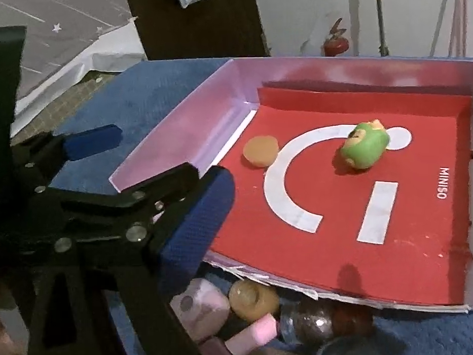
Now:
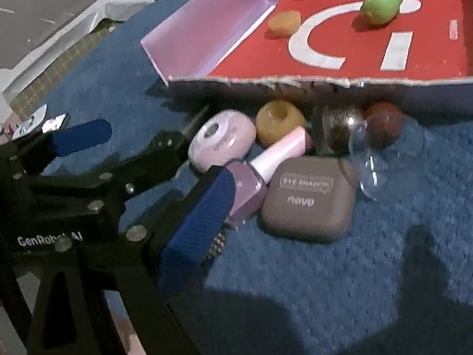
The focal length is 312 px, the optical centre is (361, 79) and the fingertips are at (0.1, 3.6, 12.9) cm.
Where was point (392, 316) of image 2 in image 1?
out of view
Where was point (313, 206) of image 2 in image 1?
out of view
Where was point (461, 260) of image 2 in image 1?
out of view
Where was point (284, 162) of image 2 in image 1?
[257, 349]
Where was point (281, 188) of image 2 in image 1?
out of view
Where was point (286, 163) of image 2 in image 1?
[259, 354]
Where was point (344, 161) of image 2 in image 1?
out of view
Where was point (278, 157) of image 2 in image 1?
[250, 344]
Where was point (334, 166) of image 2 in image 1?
out of view
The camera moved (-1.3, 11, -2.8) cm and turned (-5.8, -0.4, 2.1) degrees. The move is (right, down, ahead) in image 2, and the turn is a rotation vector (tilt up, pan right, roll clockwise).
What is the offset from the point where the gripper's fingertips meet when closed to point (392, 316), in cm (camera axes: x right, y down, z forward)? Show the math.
Match in image 1: out of view, so can't triangulate
Depth ~ 11.1 cm
Right of the camera ~ 1.4 cm
Down from the camera ~ 10.8 cm
Offset = (right, down, depth) - fingertips = (1.4, 10.8, 11.1) - (0.1, 3.6, 12.9) = (1.3, 7.2, -1.8) cm
Between the fingers? no
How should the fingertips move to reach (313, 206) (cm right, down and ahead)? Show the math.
Match in image 1: out of view, so can't triangulate
Depth ~ 14.7 cm
Right of the camera ~ -2.4 cm
Down from the camera ~ 6.5 cm
Offset = (right, down, depth) - fingertips = (-2.4, 6.5, 14.7) - (0.1, 3.6, 12.9) = (-2.5, 2.9, 1.8) cm
Between the fingers? no
